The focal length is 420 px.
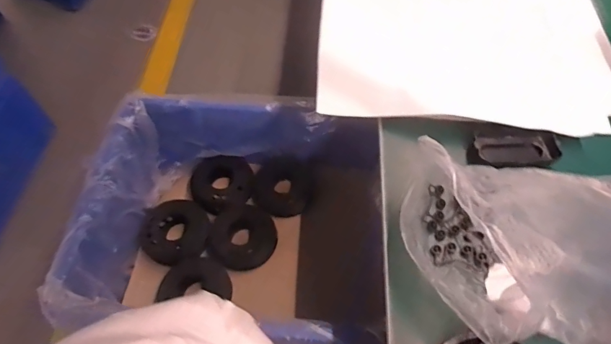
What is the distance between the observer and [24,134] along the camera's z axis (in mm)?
1206

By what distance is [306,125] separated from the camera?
0.79 metres

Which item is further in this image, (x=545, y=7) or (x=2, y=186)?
(x=2, y=186)

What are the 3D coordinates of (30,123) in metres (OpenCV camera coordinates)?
(-0.770, -0.137, 1.216)

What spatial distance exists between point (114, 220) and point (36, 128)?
725 millimetres

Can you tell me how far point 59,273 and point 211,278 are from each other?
26.9 cm

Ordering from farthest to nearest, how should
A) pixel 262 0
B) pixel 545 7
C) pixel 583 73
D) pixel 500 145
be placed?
pixel 262 0 > pixel 545 7 > pixel 583 73 > pixel 500 145

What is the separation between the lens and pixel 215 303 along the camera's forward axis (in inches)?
15.33

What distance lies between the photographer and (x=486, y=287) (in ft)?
1.51

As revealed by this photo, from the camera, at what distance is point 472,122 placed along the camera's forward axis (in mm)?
563

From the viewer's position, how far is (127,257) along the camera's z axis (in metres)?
0.79

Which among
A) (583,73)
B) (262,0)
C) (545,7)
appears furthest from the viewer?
(262,0)

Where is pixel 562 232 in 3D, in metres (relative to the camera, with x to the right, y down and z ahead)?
(0.232, 0.054, 0.368)

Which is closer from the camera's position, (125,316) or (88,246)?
(125,316)

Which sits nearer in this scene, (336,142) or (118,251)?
(118,251)

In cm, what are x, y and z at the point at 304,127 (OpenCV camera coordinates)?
(-0.1, -8.6, 80.2)

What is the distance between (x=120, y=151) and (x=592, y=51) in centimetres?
81.6

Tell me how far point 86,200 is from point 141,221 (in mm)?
127

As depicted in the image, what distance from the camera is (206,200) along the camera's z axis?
87.9 centimetres

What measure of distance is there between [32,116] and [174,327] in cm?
114.5

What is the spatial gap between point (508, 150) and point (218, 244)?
571 mm

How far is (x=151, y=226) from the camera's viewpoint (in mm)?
821

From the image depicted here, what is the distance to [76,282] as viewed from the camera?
0.66m
